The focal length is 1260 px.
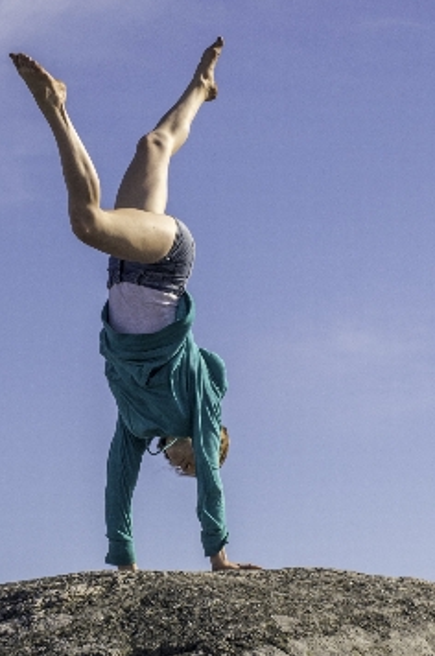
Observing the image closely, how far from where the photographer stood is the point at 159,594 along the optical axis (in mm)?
5106

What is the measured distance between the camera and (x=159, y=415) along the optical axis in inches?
292

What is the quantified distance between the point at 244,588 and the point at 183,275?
2.21m

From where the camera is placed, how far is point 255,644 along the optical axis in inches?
181

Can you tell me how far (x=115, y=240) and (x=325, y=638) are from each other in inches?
86.5

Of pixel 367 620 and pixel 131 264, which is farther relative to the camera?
pixel 131 264

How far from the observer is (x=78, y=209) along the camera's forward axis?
573cm

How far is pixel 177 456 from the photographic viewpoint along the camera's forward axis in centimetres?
789

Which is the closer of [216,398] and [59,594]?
[59,594]

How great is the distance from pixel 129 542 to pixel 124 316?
143 cm

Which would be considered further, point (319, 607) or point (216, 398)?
point (216, 398)

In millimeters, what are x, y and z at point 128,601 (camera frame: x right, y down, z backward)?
(-357, 1090, -5021)

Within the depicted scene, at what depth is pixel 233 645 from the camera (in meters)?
4.56

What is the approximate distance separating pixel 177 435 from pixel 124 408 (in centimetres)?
36

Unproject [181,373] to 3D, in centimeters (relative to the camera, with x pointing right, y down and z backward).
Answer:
(-21, 26, -734)

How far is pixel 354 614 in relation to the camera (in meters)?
5.17

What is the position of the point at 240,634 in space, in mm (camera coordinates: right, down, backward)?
(83, 1129, -4664)

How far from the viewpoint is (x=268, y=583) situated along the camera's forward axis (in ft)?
18.2

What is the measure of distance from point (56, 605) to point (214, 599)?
2.07 feet

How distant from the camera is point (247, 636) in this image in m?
4.65

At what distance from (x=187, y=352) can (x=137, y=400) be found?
43 centimetres
